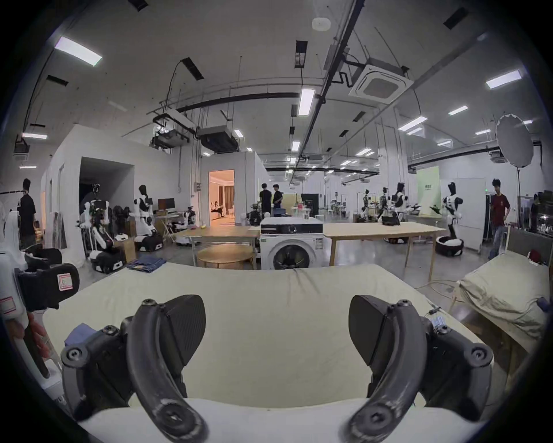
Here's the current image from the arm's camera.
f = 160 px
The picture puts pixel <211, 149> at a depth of 5.52 meters.
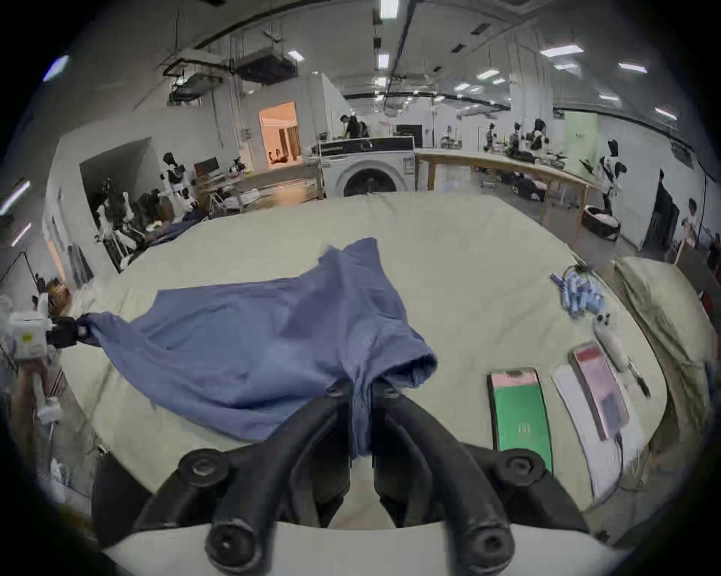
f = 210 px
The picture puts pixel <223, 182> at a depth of 1.39 meters.
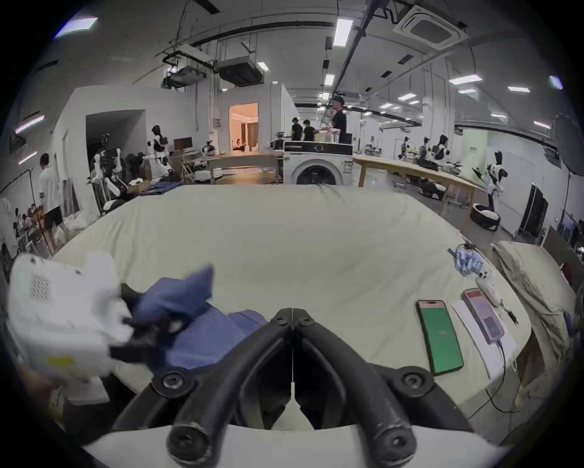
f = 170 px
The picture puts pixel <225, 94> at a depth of 4.72 meters.
